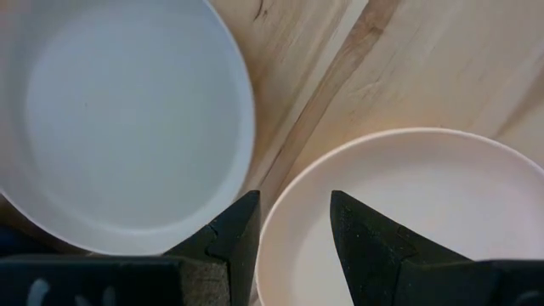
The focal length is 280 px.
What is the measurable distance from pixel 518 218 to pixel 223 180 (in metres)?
0.187

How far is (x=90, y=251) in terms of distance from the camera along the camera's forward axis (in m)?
0.190

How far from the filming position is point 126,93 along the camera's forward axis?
176mm

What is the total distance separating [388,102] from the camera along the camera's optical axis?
161mm

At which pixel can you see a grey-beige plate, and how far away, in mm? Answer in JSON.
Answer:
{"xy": [120, 120], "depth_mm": 181}

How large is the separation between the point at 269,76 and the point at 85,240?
17.1 centimetres

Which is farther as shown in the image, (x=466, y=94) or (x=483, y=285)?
(x=466, y=94)

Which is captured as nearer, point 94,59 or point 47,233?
point 94,59

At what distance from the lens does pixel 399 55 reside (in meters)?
0.154

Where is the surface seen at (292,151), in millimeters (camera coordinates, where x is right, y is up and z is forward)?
(12, 2, 174)

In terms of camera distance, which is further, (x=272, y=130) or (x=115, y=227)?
(x=115, y=227)

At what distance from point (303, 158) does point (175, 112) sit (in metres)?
0.087

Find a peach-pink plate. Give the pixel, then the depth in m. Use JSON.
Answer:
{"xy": [425, 222], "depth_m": 0.176}

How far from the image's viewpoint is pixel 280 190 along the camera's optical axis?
7.16 inches

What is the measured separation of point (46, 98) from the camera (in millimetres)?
182

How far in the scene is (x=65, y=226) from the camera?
0.638 feet

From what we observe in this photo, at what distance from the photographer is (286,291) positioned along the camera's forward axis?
200 millimetres

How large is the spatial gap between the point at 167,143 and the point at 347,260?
0.139 m

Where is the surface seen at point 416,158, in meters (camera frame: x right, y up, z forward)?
(0.086, -0.002, 0.166)
